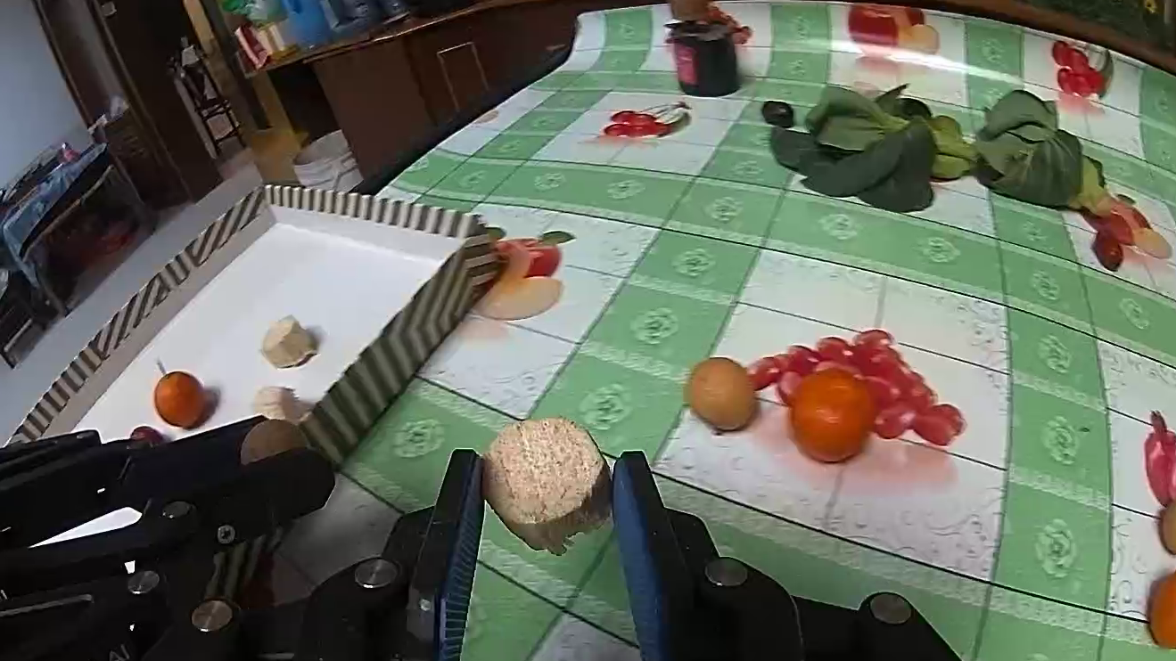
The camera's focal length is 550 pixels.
Does a tool sliding straight from the beige cake-like chunk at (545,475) to the orange at (833,406) move toward the image's right edge?
Answer:
yes
If this photo were printed on clear film and viewed from the back, would the orange at (833,406) be on the right or left of the beige cake-like chunk?
Answer:
left
Were the two exactly the same model, which would appear bigger in this gripper's view, the orange at (833,406) or the beige cake-like chunk?
Answer:
the beige cake-like chunk
